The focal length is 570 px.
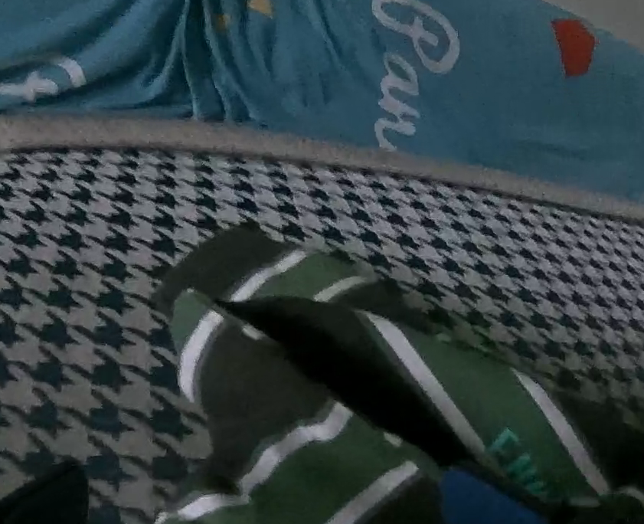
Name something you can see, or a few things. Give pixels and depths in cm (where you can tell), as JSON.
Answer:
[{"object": "green striped garment", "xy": [298, 443]}, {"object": "blue printed sheet", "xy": [123, 29], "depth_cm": 35.4}]

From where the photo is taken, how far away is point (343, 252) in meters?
0.33

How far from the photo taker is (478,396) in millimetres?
199

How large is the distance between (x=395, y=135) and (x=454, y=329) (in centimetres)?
19.9

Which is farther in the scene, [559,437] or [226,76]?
[226,76]

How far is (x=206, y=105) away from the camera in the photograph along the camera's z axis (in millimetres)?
392

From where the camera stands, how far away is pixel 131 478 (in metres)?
0.19

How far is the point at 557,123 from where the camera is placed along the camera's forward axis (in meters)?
0.49

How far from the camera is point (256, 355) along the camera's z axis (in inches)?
6.97

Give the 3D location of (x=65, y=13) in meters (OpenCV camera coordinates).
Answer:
(-0.170, -0.176, 0.340)

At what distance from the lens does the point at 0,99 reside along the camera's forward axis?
342mm

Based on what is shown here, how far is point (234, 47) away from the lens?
15.12 inches

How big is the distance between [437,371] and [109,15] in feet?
1.04

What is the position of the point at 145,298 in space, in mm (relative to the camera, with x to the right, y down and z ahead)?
(-83, 16, 263)

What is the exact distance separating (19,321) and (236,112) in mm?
229

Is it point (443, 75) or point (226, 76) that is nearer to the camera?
point (226, 76)

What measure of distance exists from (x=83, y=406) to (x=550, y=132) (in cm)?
45.4

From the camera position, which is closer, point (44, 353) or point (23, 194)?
point (44, 353)
